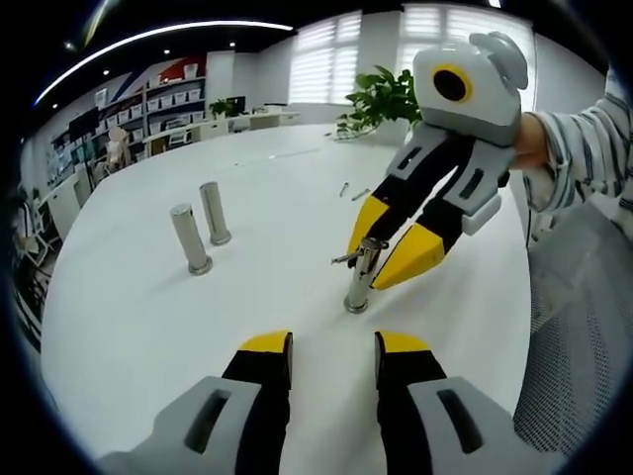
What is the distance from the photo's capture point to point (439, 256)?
10.8cm

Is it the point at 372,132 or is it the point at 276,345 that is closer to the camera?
the point at 276,345

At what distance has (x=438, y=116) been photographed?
11.8cm

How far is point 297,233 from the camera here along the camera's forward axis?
0.757 feet

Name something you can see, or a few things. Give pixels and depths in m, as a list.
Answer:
- plant [382,94]: 0.656 m
- held pin [359,280]: 0.132 m

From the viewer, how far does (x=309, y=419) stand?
0.286 feet

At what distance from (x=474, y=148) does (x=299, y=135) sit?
0.819 m

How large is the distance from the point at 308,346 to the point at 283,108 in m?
4.033

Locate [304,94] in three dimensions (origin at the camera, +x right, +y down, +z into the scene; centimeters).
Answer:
(-47.4, -263.9, 307.1)

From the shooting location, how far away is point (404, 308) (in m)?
0.159

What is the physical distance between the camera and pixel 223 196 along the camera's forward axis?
0.964 ft

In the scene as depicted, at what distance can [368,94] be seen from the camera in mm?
660

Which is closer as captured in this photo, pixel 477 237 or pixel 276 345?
pixel 276 345

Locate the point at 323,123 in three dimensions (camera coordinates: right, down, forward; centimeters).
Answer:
(-10.9, -194.8, 306.4)

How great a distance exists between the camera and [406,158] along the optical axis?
139 millimetres

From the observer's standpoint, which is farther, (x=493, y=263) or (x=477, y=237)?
(x=477, y=237)

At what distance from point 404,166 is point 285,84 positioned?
4450mm

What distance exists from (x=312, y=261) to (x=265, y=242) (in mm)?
56
